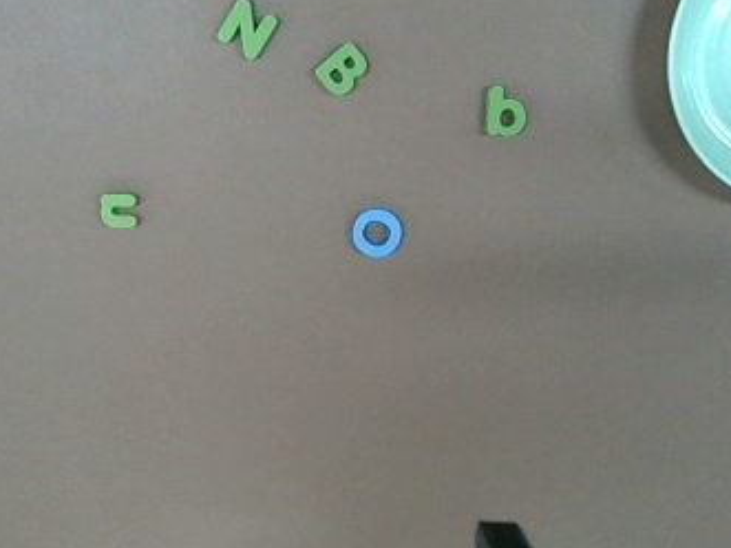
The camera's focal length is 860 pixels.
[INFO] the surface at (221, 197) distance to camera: 57.8 cm
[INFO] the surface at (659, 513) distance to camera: 65.2 cm
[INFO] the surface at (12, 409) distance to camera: 61.0 cm
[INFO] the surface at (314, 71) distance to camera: 55.8 cm
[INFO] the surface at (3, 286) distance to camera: 58.7 cm
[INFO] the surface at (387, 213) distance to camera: 58.5 cm
